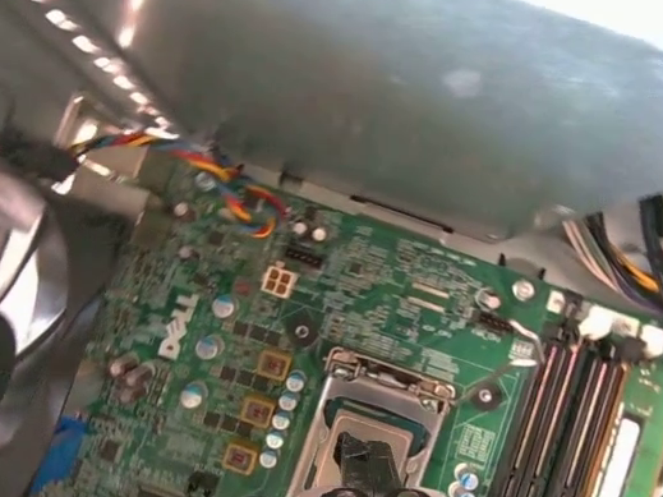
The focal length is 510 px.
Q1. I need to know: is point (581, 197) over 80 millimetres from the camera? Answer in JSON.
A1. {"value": true}

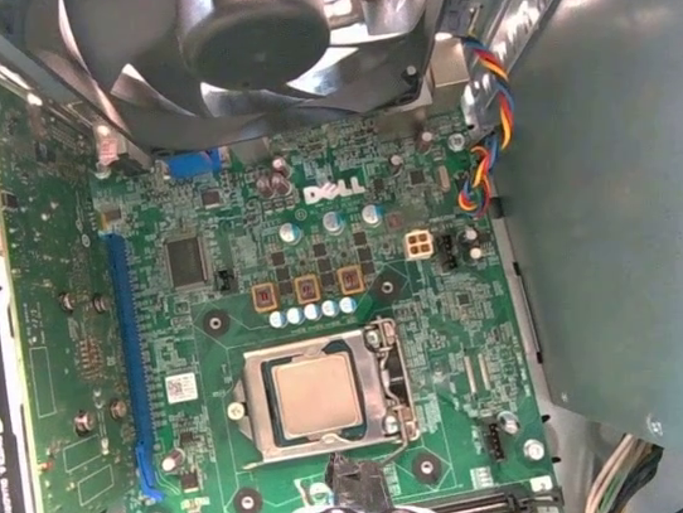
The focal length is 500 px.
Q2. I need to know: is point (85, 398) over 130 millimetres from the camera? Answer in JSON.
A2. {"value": true}

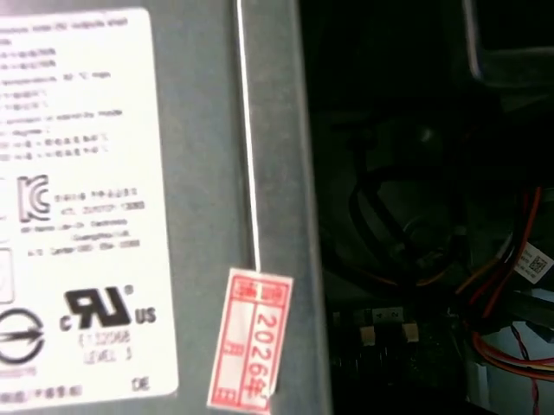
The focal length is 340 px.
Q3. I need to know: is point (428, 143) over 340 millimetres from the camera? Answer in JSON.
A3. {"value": false}

